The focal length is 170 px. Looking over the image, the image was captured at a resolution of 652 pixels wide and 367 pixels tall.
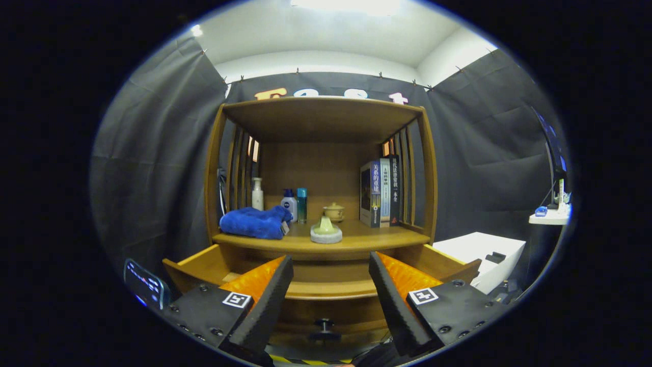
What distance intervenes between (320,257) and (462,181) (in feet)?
4.199

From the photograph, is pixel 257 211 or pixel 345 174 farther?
pixel 345 174

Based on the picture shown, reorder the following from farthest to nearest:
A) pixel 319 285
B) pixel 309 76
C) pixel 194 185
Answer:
pixel 309 76 → pixel 194 185 → pixel 319 285

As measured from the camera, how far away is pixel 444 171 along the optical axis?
1.056 meters

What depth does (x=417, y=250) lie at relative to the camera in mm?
359

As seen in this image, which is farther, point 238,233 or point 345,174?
point 345,174

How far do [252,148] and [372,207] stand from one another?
20.18 inches

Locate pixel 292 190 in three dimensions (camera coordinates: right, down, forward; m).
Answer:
(-0.146, 0.001, 0.622)

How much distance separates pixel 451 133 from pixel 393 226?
1177 mm

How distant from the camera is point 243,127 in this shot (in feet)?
1.564

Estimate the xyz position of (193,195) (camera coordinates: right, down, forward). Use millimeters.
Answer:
(-894, 43, 822)

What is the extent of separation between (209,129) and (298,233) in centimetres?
114.1

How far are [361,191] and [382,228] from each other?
0.221 meters

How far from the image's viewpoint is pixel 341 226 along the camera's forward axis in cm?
55.4

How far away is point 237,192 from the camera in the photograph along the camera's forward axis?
1.577 ft

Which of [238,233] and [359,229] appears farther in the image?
[359,229]

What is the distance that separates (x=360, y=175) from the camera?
677 millimetres

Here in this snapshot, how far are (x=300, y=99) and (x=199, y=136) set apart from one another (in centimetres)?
98.4

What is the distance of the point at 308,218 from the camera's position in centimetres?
68.1

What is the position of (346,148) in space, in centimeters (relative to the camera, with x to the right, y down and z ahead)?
(7.1, -21.2, 70.8)

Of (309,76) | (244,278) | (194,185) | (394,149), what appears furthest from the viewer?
(309,76)

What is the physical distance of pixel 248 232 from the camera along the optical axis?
0.359 metres

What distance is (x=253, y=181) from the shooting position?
59.0 centimetres
